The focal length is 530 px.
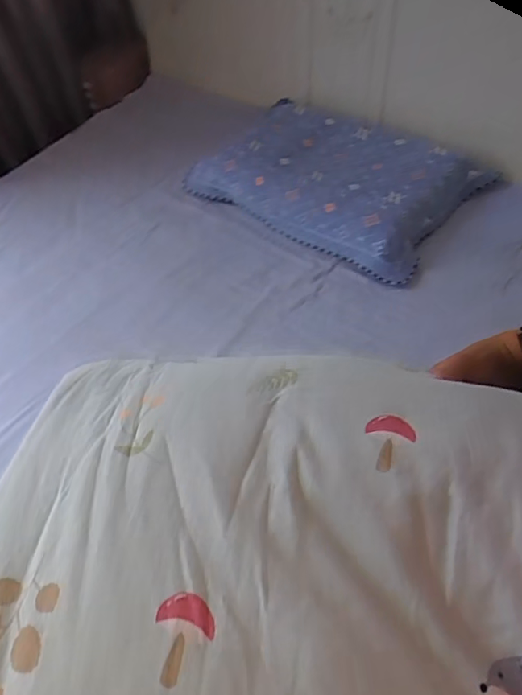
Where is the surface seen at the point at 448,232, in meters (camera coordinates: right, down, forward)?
(0.465, -0.285, 1.309)

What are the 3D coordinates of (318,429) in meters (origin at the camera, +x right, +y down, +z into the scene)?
(0.044, 0.062, 0.400)

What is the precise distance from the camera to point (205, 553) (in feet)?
1.128

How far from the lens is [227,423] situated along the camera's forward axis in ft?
1.369

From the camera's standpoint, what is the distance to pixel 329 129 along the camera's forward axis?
157.0 centimetres

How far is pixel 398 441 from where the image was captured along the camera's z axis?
0.384 meters

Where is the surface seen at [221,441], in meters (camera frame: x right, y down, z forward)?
(-0.031, 0.072, 0.404)

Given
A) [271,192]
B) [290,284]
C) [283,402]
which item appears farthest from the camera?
[271,192]

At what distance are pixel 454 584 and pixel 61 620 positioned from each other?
247 millimetres

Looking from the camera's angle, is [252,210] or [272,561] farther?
[252,210]

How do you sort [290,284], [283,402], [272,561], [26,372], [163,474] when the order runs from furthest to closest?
[290,284]
[26,372]
[283,402]
[163,474]
[272,561]

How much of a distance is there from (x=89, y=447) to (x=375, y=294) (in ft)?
3.027

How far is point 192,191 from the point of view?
1605 mm

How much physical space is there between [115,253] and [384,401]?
3.984ft

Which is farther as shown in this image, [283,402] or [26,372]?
[26,372]

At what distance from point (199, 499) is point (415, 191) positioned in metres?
1.176

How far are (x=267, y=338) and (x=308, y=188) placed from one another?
18.18 inches

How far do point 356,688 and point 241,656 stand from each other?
0.067m

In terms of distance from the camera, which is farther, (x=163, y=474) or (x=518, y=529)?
(x=163, y=474)

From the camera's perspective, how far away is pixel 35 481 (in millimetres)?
411

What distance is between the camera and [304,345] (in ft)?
3.816

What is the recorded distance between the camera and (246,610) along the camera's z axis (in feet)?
1.047

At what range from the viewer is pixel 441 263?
124.2cm
